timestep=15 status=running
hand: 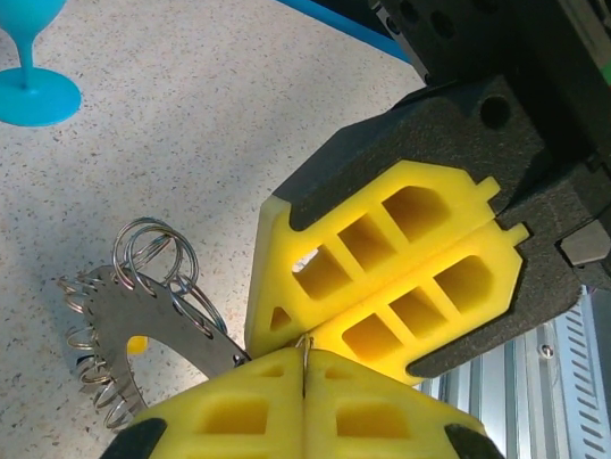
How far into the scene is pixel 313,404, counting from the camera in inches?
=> 2.7 inches.
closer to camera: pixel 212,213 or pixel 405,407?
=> Pixel 405,407.
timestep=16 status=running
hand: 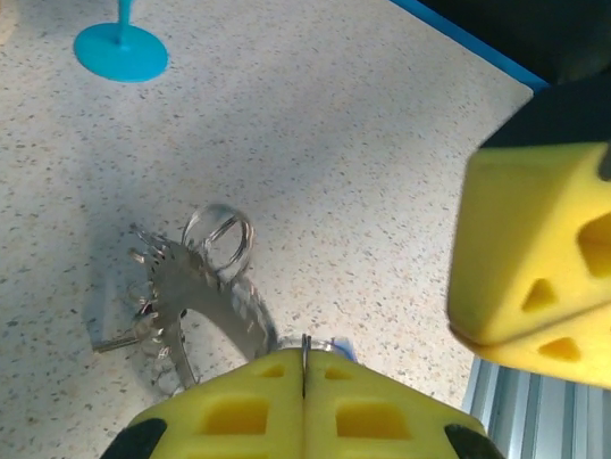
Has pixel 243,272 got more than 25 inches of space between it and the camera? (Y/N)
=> N.
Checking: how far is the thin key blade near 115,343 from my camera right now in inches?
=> 9.6 inches.
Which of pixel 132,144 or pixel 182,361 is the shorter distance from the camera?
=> Pixel 182,361.
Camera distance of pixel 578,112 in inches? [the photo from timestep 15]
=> 3.1 inches.
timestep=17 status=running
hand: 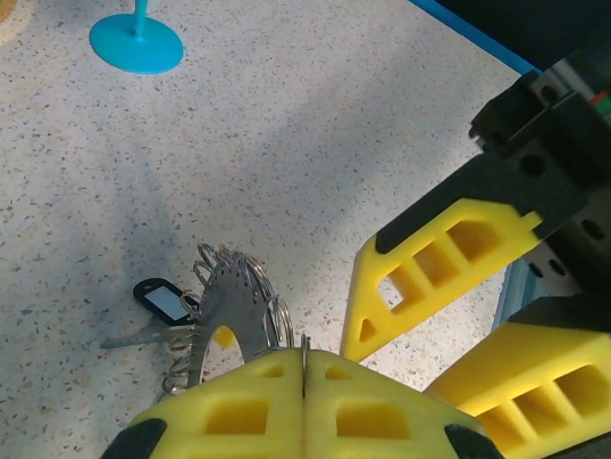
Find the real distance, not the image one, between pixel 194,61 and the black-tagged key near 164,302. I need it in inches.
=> 8.7 inches.
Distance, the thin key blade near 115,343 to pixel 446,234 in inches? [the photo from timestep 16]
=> 10.6 inches.
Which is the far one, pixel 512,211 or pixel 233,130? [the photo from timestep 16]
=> Pixel 233,130.
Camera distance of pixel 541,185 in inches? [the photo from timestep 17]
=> 4.3 inches.
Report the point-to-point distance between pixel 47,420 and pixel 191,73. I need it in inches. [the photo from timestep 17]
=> 10.8 inches.
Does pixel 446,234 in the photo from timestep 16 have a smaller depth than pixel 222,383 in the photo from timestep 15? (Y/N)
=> N.
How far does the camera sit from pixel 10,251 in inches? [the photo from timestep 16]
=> 9.9 inches.
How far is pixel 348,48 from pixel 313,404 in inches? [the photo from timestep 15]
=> 22.8 inches.
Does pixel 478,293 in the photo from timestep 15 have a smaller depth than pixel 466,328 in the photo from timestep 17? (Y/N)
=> Y.
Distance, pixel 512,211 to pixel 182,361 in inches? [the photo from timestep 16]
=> 8.1 inches.
